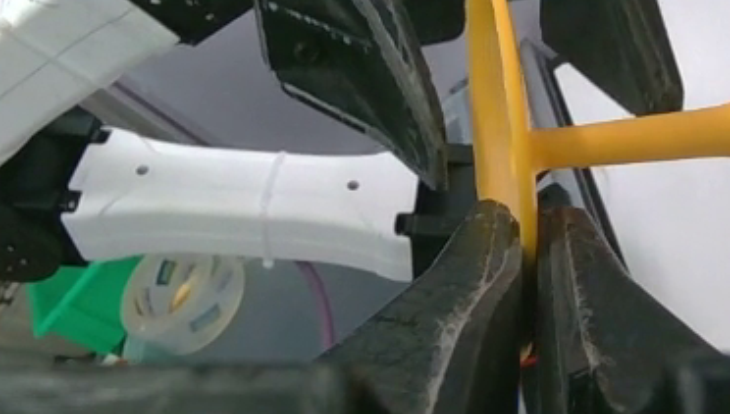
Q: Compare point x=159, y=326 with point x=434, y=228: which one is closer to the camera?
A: point x=434, y=228
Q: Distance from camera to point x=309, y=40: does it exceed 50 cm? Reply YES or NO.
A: NO
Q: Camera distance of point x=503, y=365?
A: 10.2 cm
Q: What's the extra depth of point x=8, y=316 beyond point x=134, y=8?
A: 235.6 cm
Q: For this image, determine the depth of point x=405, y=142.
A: 19.2 cm
